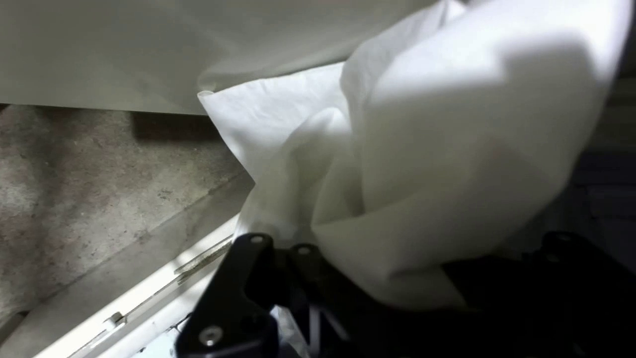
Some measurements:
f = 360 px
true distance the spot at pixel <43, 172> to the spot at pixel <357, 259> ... 0.799 m
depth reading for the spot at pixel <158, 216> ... 0.786 m
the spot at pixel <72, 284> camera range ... 0.711 m
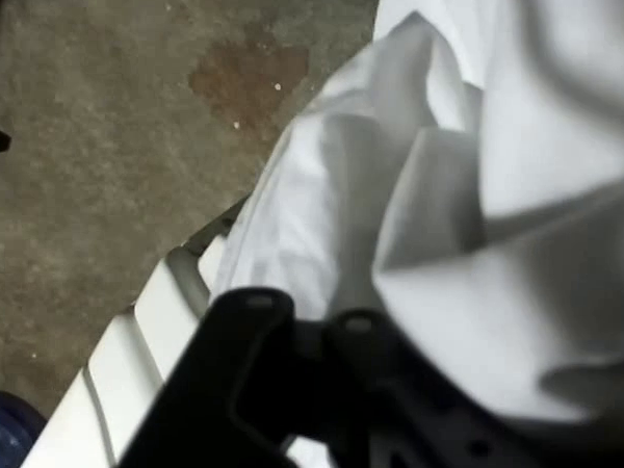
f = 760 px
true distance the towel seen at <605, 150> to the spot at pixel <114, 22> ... 1.489 m
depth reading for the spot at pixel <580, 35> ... 0.125 m
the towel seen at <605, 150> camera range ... 0.118 m
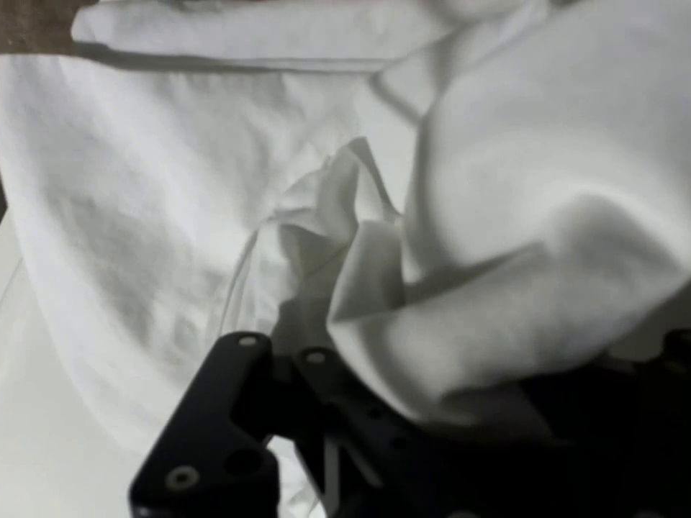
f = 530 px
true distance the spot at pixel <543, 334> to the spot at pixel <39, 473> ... 0.306 m
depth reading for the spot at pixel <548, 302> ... 0.111 m
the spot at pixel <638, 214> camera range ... 0.111 m
